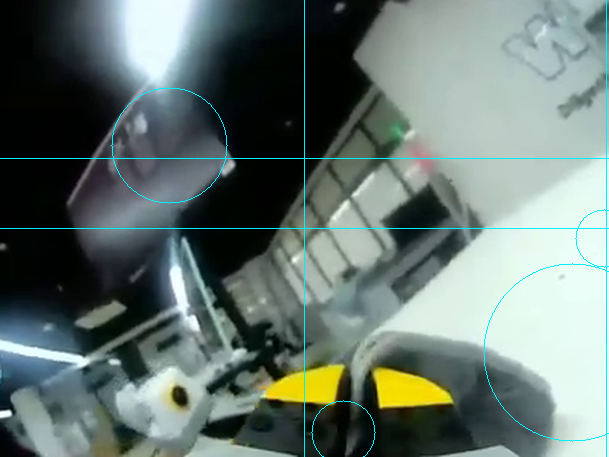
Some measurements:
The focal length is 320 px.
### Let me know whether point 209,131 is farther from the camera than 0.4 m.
yes

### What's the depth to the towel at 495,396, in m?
0.13 m

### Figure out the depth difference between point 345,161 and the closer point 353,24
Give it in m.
2.06 m

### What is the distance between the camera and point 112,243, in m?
0.75 m

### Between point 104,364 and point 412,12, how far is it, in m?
5.92 m

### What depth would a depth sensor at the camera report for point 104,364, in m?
3.98 m

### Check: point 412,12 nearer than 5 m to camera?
yes

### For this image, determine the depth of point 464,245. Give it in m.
2.51 m

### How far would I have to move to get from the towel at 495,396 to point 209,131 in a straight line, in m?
0.62 m

